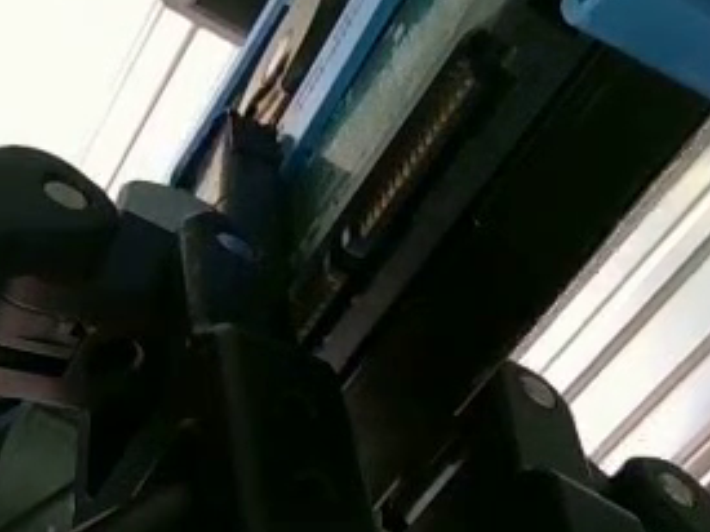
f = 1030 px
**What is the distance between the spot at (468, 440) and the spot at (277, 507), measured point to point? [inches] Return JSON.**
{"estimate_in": 2}

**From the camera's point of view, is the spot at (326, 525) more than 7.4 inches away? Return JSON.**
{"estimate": false}

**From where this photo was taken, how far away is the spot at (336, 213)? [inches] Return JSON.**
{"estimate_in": 5}

